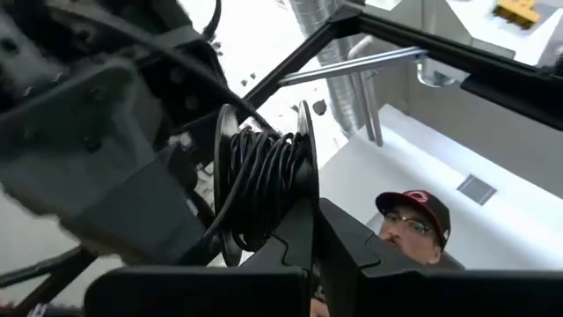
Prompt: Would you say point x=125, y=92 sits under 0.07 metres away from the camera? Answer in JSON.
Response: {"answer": false}

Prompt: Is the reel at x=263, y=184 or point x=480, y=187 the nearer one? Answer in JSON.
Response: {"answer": "reel at x=263, y=184"}

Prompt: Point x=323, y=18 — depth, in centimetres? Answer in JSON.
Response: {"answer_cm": 282.9}

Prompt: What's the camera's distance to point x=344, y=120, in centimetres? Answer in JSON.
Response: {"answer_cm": 386.7}

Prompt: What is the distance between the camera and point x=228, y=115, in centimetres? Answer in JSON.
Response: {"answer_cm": 12.0}

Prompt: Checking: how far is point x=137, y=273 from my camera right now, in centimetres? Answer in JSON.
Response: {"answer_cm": 3.5}

